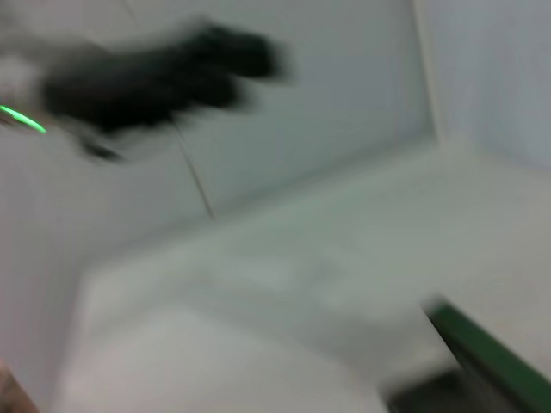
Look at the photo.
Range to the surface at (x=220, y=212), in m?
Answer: Around 0.834 m.
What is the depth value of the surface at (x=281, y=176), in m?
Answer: 0.866 m.
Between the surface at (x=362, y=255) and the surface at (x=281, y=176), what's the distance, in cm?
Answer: It comes to 29.8 cm.
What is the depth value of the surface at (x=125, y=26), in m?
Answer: That's 0.711 m.
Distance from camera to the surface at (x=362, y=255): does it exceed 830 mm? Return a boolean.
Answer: False
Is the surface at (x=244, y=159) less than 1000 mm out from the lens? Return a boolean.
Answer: True
